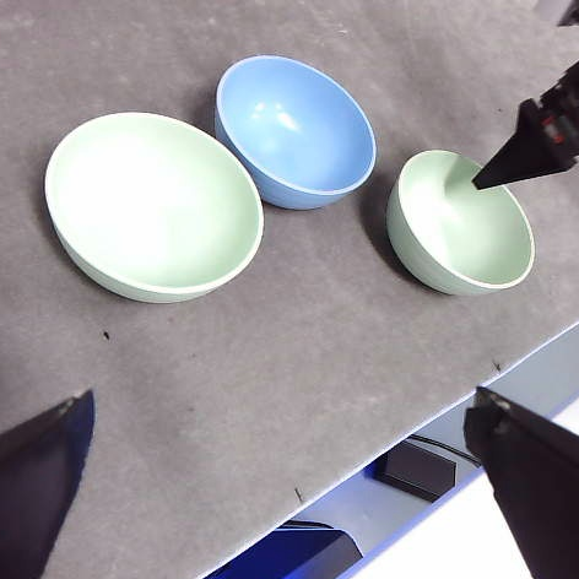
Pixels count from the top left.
Input: Are my fingertips within 30 in of the blue bowl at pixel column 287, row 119?
Output: yes
